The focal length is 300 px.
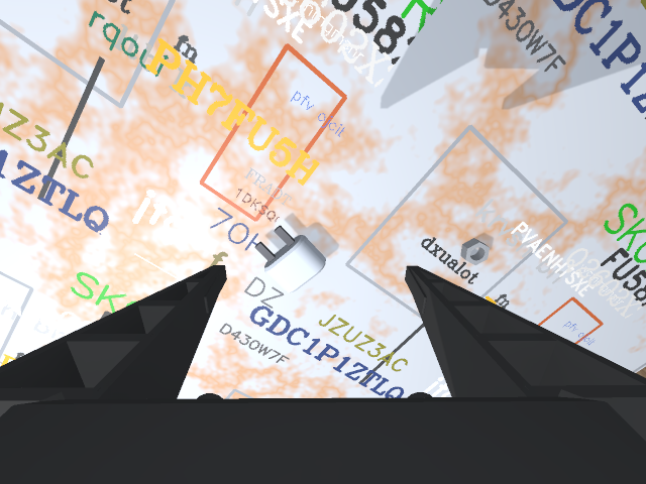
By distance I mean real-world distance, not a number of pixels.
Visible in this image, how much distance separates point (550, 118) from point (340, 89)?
0.162 metres

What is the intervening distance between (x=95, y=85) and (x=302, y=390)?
0.329 meters

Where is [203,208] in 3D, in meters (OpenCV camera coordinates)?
(-0.099, -0.028, 0.249)

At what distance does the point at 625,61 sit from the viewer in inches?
8.50

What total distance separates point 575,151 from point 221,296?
12.72 inches

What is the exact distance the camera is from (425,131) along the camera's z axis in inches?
9.08

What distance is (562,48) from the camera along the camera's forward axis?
21.2 centimetres

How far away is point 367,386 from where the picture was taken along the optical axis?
33.2 cm

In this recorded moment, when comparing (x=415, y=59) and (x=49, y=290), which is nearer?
(x=415, y=59)

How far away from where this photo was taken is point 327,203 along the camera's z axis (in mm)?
250

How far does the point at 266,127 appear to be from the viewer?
8.91 inches

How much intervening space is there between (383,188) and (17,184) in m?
0.289

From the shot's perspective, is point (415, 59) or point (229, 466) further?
point (415, 59)

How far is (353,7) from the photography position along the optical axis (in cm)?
19.9

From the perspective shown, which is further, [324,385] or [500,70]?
[324,385]

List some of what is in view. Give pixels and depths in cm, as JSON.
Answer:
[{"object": "nut", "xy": [476, 256], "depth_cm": 26.8}, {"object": "plug", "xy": [292, 261], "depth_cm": 24.3}]

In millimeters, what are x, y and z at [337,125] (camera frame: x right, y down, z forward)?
(11, -88, 227)

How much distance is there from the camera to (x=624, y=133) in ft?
0.772
